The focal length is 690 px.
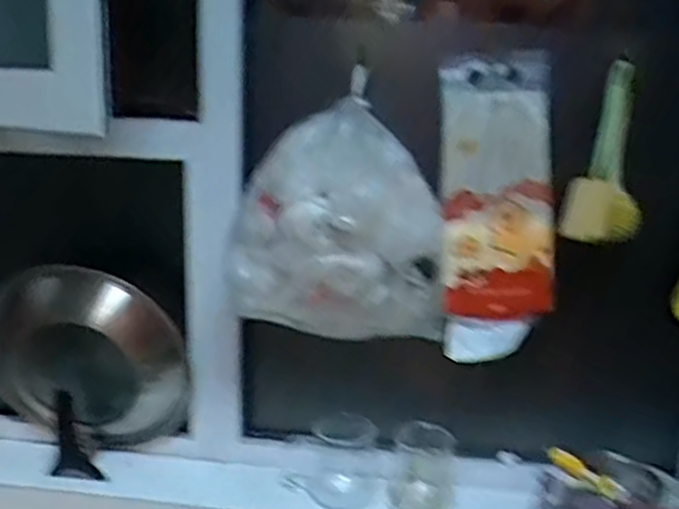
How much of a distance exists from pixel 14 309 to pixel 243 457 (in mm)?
371

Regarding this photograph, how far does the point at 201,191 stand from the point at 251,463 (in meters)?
0.384

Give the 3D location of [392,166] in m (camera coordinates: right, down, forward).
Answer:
(0.062, -0.104, 0.815)

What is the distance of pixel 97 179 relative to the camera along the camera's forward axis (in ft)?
3.220

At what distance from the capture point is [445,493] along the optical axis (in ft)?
3.089

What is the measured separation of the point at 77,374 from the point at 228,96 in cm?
43.5

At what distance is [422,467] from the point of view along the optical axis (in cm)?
98.0

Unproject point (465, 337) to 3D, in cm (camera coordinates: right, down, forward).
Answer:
(15.6, 10.3, 85.6)

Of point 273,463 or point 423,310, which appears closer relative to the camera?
point 423,310

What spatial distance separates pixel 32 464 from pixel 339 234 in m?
0.563

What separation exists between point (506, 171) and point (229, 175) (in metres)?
0.373

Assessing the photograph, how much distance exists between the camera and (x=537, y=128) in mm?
858

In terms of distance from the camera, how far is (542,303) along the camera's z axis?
85.3cm

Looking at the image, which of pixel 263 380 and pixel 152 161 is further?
pixel 263 380

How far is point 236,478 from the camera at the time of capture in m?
0.946

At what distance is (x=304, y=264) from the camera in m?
0.790

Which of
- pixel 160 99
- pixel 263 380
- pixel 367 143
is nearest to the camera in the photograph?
pixel 367 143

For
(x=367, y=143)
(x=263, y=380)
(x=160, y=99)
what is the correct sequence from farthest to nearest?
(x=263, y=380)
(x=160, y=99)
(x=367, y=143)

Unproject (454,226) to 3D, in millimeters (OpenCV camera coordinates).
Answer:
(137, -34, 826)

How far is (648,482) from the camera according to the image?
872 millimetres

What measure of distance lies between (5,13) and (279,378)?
650 millimetres

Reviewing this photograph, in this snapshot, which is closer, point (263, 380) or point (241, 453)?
point (241, 453)

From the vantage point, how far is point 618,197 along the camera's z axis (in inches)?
32.43
